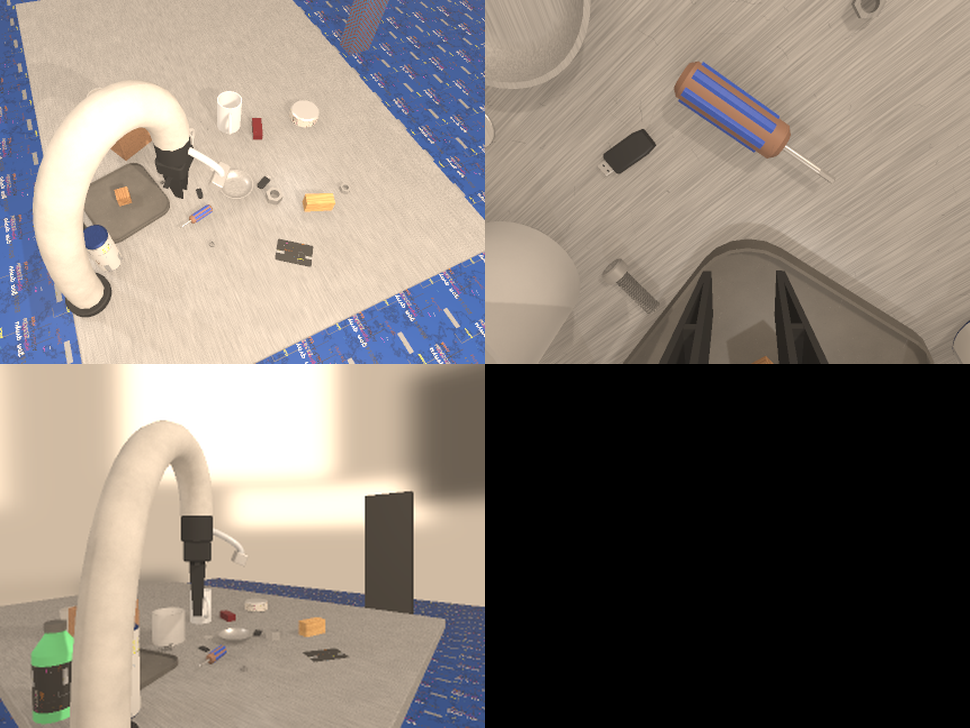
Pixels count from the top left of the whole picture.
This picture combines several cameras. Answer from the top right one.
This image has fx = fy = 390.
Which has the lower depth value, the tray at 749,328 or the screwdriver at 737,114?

screwdriver

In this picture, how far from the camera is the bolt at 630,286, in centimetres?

24.7

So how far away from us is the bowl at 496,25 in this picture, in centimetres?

19.9

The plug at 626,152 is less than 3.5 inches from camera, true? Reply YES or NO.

NO

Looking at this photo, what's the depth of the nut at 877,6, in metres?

0.179

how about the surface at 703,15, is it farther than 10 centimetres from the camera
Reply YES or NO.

YES

